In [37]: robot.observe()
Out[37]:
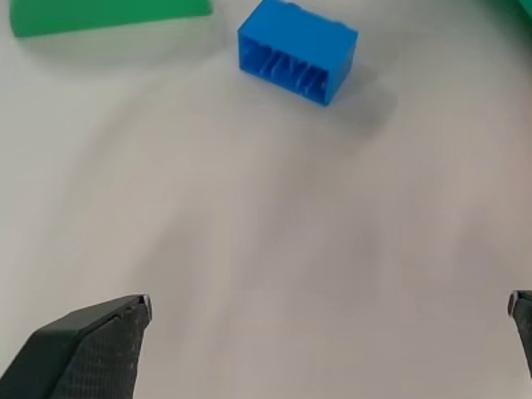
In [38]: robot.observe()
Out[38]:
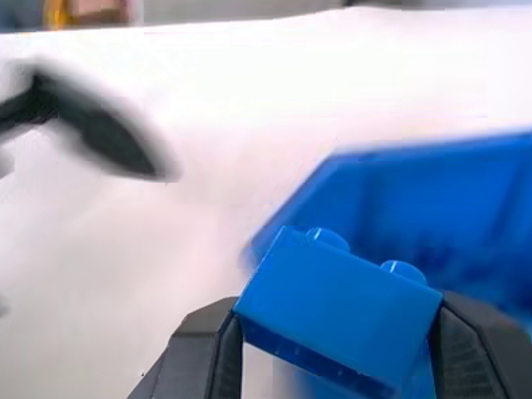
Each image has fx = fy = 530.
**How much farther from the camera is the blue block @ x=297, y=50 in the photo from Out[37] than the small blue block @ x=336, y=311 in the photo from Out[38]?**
7.1 cm

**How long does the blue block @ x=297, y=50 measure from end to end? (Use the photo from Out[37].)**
3.8 cm

